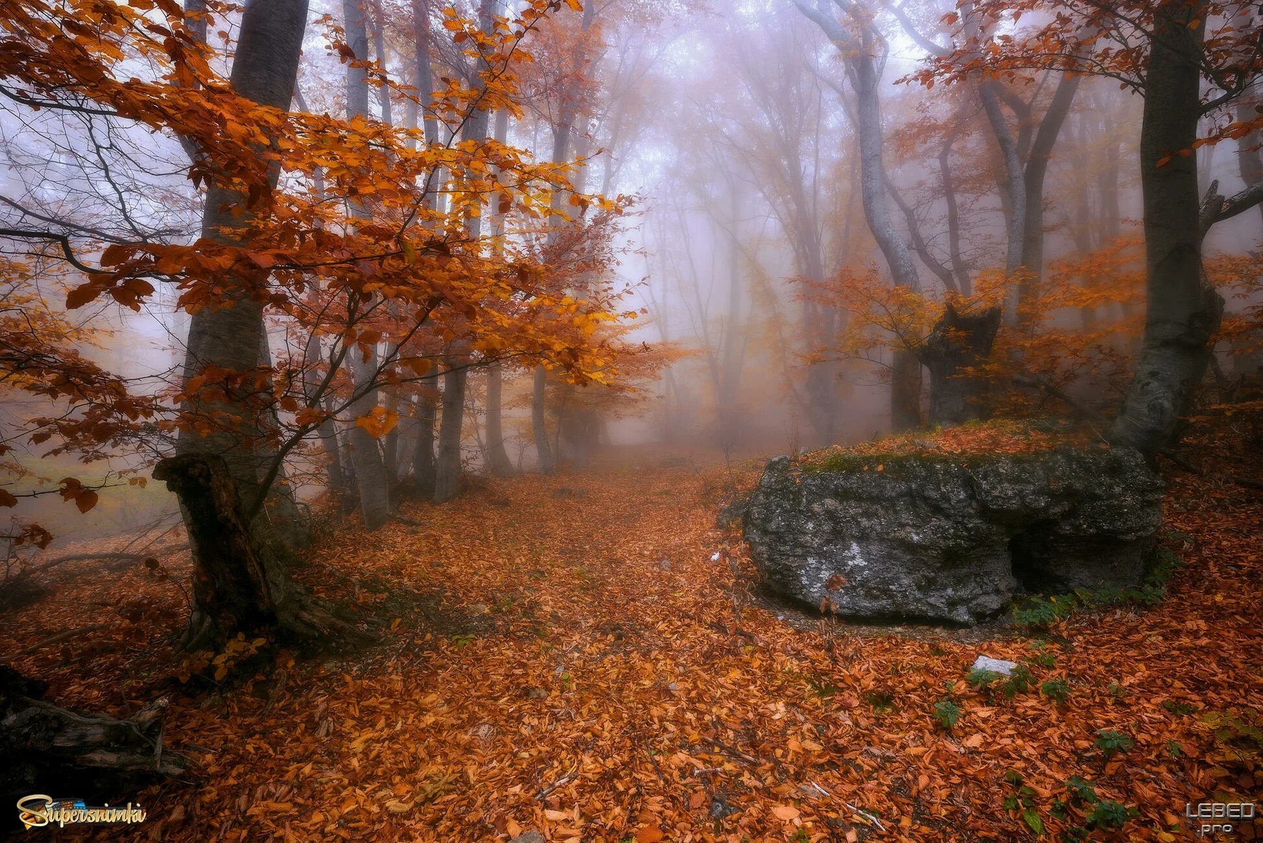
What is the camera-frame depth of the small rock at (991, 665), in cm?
333.2
